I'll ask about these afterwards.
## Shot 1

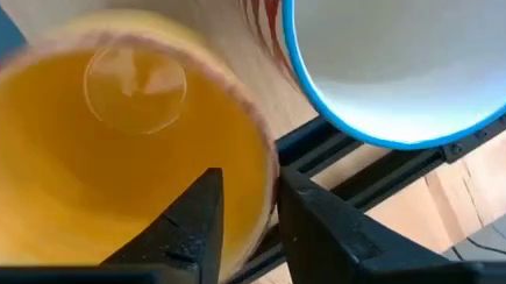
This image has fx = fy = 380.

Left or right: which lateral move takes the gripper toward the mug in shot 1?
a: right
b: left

b

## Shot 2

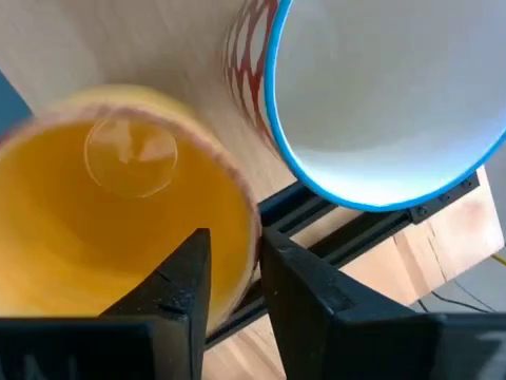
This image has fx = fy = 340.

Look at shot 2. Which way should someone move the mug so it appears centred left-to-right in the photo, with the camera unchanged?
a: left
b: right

b

